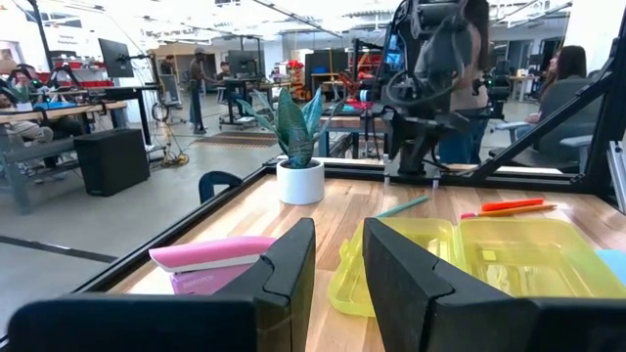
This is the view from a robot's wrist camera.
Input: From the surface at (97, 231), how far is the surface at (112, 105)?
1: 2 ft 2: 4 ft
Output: 2
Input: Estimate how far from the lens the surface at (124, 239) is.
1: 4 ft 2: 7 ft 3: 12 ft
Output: 2
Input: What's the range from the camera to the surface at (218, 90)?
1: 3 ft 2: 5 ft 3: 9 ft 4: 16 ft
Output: 4
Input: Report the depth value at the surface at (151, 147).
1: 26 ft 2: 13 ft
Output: 2
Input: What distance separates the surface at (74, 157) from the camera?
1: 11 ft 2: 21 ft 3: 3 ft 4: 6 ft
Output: 1
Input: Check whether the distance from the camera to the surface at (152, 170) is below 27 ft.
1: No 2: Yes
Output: 2
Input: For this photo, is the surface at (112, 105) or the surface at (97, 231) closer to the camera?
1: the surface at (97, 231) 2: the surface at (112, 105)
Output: 1
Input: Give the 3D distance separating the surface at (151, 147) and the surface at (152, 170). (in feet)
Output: 1 ft.
